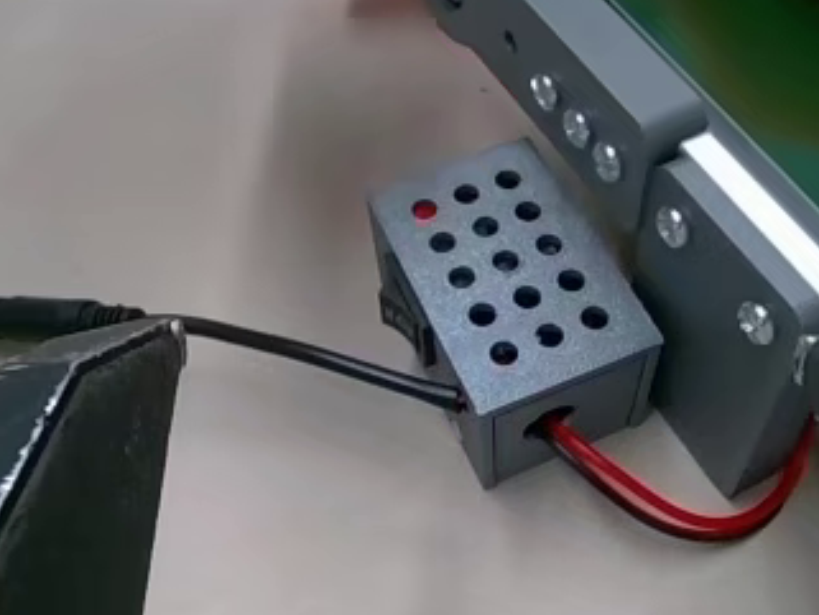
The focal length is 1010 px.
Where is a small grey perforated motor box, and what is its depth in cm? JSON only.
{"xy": [519, 307], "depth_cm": 19.5}
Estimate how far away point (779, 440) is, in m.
0.190
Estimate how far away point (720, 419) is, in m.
0.192
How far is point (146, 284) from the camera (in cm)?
23.9
